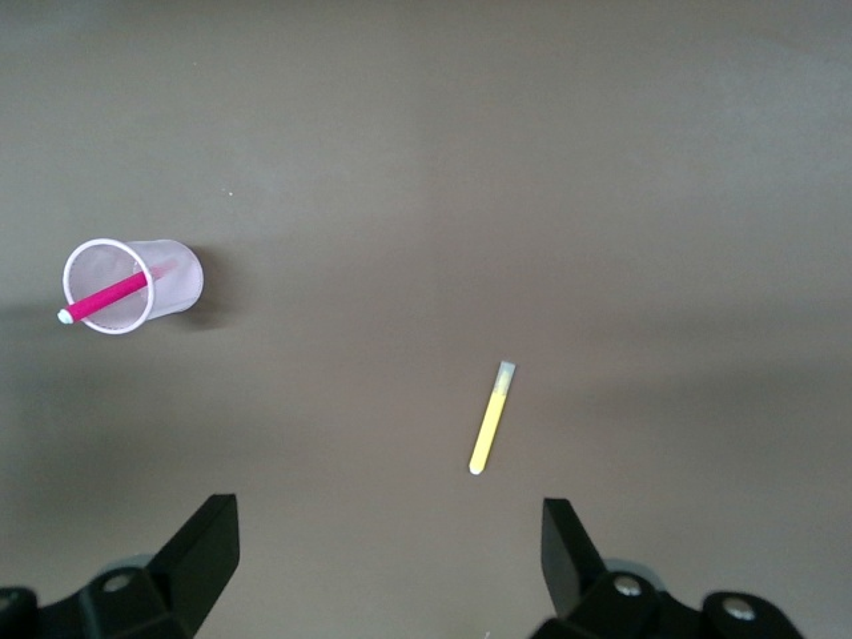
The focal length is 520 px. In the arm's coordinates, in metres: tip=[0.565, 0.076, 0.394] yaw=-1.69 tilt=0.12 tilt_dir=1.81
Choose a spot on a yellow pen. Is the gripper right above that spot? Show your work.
Yellow pen: pixel (490, 420)
Where the gripper would land: (457, 318)
Error right in the picture ≈ 0.037 m
Error up in the picture ≈ -0.113 m
Picture right, in the arm's axes = (cos(yaw), sin(yaw)) = (cos(-1.69), sin(-1.69)) = (-0.119, -0.993)
Picture up, in the arm's axes = (-sin(yaw), cos(yaw)) = (0.993, -0.119)
Move = error right * picture right + error up * picture up = 0.037 * (-0.119, -0.993) + (-0.113) * (0.993, -0.119) = (-0.117, -0.023) m
New position = tip + move = (0.565, 0.076) + (-0.117, -0.023) = (0.448, 0.053) m
Length of the move = sqrt((-0.117)^2 + (-0.023)^2) = 0.119 m
Lined up (within 0.02 m)? 0.119 >= 0.02, so no
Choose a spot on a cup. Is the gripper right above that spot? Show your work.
Cup: pixel (175, 277)
Where the gripper would land: (457, 318)
Error right in the picture ≈ -0.282 m
Error up in the picture ≈ 0.050 m
Picture right, in the arm's axes = (cos(yaw), sin(yaw)) = (cos(-1.69), sin(-1.69)) = (-0.119, -0.993)
Picture up, in the arm's axes = (-sin(yaw), cos(yaw)) = (0.993, -0.119)
Move = error right * picture right + error up * picture up = -0.282 * (-0.119, -0.993) + 0.050 * (0.993, -0.119) = (0.083, 0.274) m
New position = tip + move = (0.565, 0.076) + (0.083, 0.274) = (0.648, 0.350) m
Length of the move = sqrt(0.083^2 + 0.274^2) = 0.286 m
Lined up (within 0.02 m)? 0.286 >= 0.02, so no
